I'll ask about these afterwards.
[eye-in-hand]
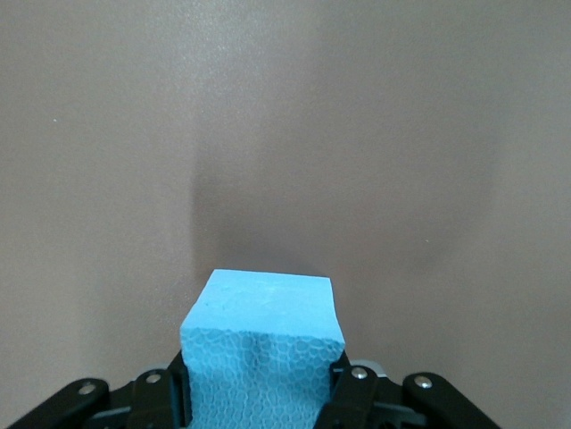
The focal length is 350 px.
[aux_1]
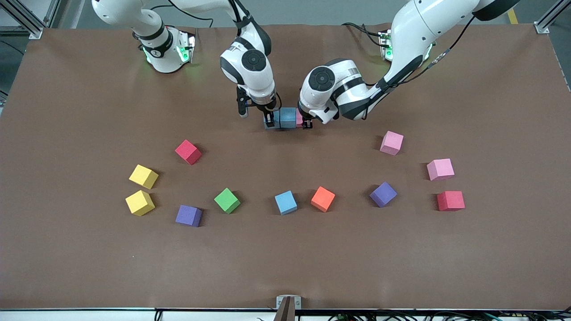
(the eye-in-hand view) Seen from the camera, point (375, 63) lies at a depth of 0.160 metres.
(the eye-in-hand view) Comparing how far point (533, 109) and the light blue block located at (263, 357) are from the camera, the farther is point (533, 109).
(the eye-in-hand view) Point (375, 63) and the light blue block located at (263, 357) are 0.137 metres apart.
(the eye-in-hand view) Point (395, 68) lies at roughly 0.161 metres from the camera.
